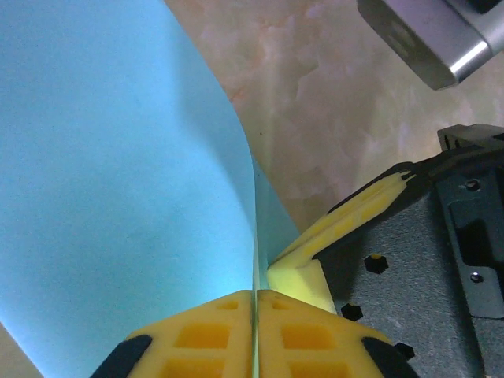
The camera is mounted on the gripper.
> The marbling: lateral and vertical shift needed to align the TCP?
Right by 4.0 centimetres / up by 3.0 centimetres.
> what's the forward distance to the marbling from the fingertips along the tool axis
Approx. 9.4 centimetres.
